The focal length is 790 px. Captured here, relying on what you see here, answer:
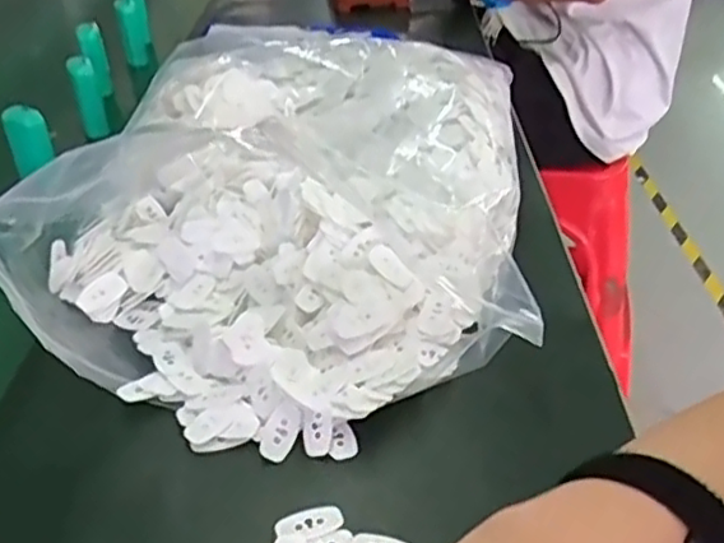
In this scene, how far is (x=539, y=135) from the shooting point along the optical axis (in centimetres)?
110.3

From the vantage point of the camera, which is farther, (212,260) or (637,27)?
(637,27)

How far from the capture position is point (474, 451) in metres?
0.418

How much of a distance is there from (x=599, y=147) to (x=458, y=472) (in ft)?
2.721

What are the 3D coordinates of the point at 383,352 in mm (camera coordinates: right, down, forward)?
(12, 45, 438)

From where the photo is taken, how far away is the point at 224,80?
0.639 m

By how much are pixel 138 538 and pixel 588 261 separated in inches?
38.28

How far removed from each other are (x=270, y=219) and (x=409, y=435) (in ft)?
0.577

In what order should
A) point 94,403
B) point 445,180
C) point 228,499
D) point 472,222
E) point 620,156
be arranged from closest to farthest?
point 228,499 < point 94,403 < point 472,222 < point 445,180 < point 620,156

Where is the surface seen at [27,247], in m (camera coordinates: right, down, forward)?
(-0.200, -0.014, 0.490)

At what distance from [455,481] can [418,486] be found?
0.022 m

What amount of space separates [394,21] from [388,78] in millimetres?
432

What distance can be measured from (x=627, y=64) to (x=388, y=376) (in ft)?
2.663

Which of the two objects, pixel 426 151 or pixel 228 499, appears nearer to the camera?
pixel 228 499

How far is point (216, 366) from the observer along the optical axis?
445mm

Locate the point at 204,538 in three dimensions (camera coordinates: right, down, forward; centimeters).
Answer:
(-7.1, 12.2, 36.1)

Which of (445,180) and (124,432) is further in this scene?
(445,180)

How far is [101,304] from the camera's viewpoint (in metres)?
0.495

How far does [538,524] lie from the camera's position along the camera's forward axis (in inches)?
8.53

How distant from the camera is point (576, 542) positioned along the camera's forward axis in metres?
0.215

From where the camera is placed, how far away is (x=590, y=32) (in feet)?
3.472

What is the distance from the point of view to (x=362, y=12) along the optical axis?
3.337 ft

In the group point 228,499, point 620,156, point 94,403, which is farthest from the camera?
point 620,156
